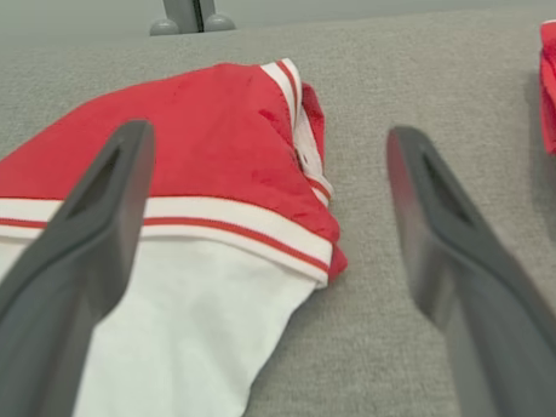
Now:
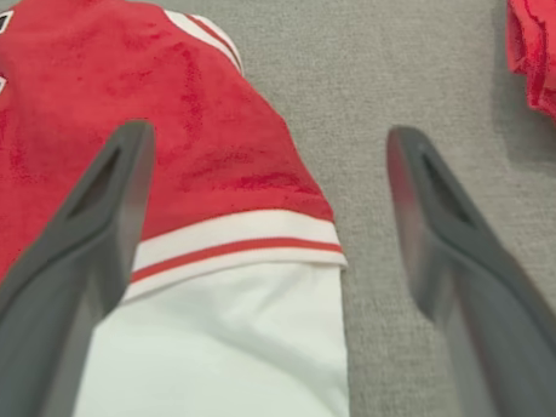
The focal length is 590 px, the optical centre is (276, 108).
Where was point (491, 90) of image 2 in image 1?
[527, 167]
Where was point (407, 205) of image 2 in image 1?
on the gripper
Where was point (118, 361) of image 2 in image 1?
out of view
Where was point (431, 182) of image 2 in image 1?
on the gripper
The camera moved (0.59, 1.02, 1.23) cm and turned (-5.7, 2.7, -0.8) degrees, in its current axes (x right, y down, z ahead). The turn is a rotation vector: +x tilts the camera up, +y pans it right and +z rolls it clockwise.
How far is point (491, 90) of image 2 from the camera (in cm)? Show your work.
Match in image 1: (527, 167)
Lens distortion: small
With the camera's turn undone = (527, 167) rotated by (5.7, -2.7, 0.8) degrees = (493, 111)
Disparity in y = 111 - 90 = 21 px
Pixels from centre = 111 - 108 = 3 px
Depth = (focal length * move down - pixels from centre * move ahead) / disparity = (590 * 1.02 - 3 * 1.23) / 21 = (601.8 - 3.69) / 21 = 598.11 / 21 = 28.5 cm
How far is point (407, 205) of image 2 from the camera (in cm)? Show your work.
Match in image 1: it moves with the camera, so can't triangulate
Estimated depth ≈ 9.2 cm
